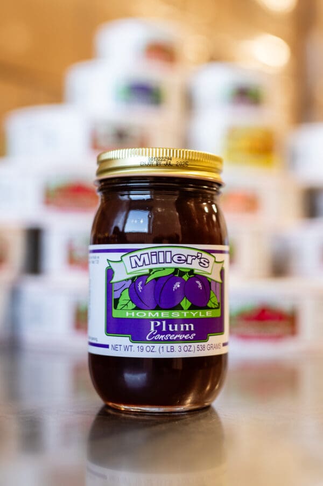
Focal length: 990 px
For this image, determine the depth of the gold metal lid. Use inches. A rough figure will do. Answer: around 21 inches
From the camera, how far is the glass jar seen at column 158, row 282 (inches)? A rough figure will do. Answer: around 21 inches
Let me know the depth of the point at column 192, row 334. Use inches. A rough figure will do. Answer: around 21 inches
What's the range from the camera to the point at column 191, row 314 (inches)? A rough figure will do. Answer: around 21 inches
quick q: the point at column 159, row 349 under 10 inches from the cam? Write 1 for yes and 0 for no. Answer: 0
what depth is the point at column 187, row 394 at
Use inches. A rough figure will do. Answer: around 21 inches
